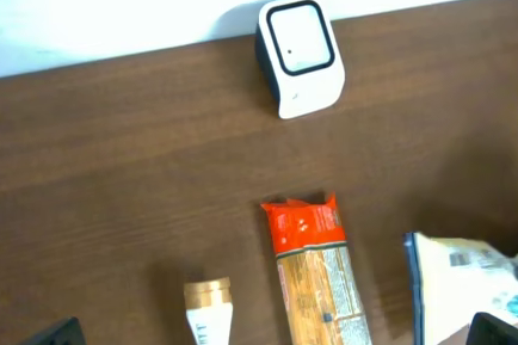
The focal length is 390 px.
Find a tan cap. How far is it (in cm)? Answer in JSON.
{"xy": [208, 294], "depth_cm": 38.9}
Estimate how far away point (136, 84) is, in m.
0.503
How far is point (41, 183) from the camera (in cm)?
44.9
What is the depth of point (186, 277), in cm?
44.3
